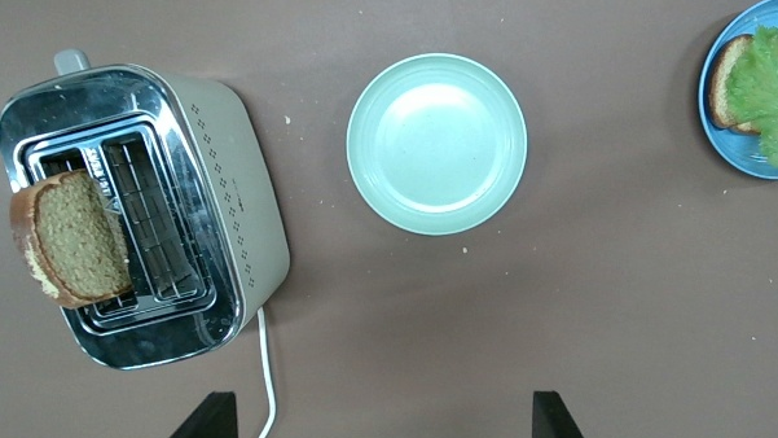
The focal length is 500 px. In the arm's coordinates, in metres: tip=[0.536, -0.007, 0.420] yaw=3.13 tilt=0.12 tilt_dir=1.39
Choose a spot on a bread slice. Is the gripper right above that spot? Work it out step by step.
Bread slice: at (70, 240)
Going straight down, the gripper lands at: (416, 193)
Error right in the image ~ -0.262 m
Error up in the image ~ 0.001 m
Image right, in the arm's axes = (cos(yaw), sin(yaw)) = (cos(3.13), sin(3.13)) = (-1.000, 0.012)
Image up, in the arm's axes = (-sin(yaw), cos(yaw)) = (-0.012, -1.000)
Move = error right * image right + error up * image up = -0.262 * (-1.000, 0.012) + 0.001 * (-0.012, -1.000) = (0.262, -0.004) m
Goal = tip + move = (0.536, -0.007) + (0.262, -0.004) = (0.798, -0.011) m
Distance to move = sqrt(0.262**2 + (-0.004)**2) = 0.262 m
Lined up (within 0.02 m)? 0.262 >= 0.02, so no
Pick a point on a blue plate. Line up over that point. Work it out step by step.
Blue plate: at (435, 143)
Going straight down, the gripper lands at: (416, 193)
Error right in the image ~ 0.023 m
Error up in the image ~ 0.056 m
Image right, in the arm's axes = (cos(yaw), sin(yaw)) = (cos(3.13), sin(3.13)) = (-1.000, 0.012)
Image up, in the arm's axes = (-sin(yaw), cos(yaw)) = (-0.012, -1.000)
Move = error right * image right + error up * image up = 0.023 * (-1.000, 0.012) + 0.056 * (-0.012, -1.000) = (-0.024, -0.056) m
Goal = tip + move = (0.536, -0.007) + (-0.024, -0.056) = (0.512, -0.063) m
Distance to move = sqrt((-0.024)**2 + (-0.056)**2) = 0.061 m
Lined up already (within 0.02 m)? 0.061 >= 0.02, so no
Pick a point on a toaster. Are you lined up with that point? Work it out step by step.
Toaster: at (165, 141)
Going straight down, the gripper lands at: (416, 193)
Error right in the image ~ -0.192 m
Error up in the image ~ 0.074 m
Image right, in the arm's axes = (cos(yaw), sin(yaw)) = (cos(3.13), sin(3.13)) = (-1.000, 0.012)
Image up, in the arm's axes = (-sin(yaw), cos(yaw)) = (-0.012, -1.000)
Move = error right * image right + error up * image up = -0.192 * (-1.000, 0.012) + 0.074 * (-0.012, -1.000) = (0.191, -0.076) m
Goal = tip + move = (0.536, -0.007) + (0.191, -0.076) = (0.727, -0.083) m
Distance to move = sqrt(0.191**2 + (-0.076)**2) = 0.206 m
Lined up (within 0.02 m)? 0.206 >= 0.02, so no
